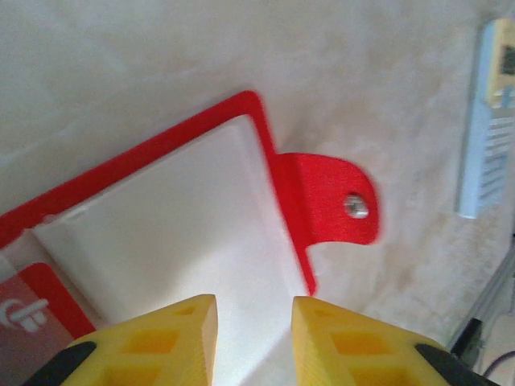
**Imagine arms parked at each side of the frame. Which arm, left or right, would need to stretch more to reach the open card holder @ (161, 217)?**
right

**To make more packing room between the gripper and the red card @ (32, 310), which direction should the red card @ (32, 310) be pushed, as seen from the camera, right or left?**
left

